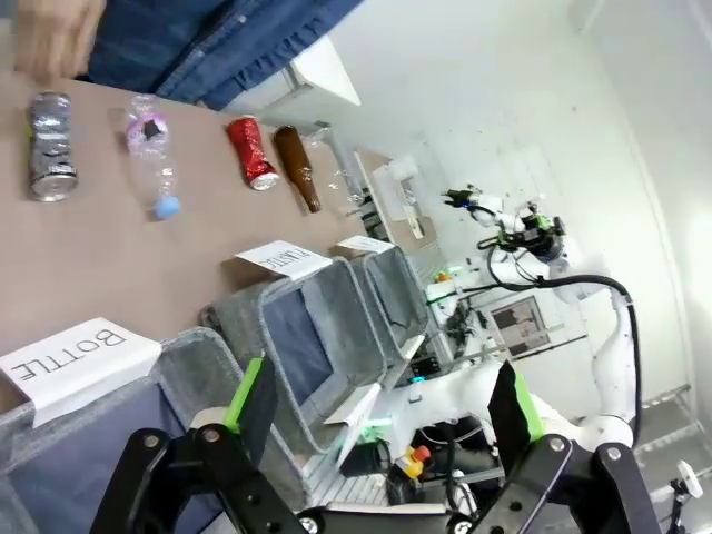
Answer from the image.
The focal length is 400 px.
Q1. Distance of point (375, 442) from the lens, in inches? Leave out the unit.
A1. 34.6

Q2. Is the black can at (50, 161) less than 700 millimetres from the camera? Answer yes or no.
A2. yes

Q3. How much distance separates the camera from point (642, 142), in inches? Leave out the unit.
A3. 110.2

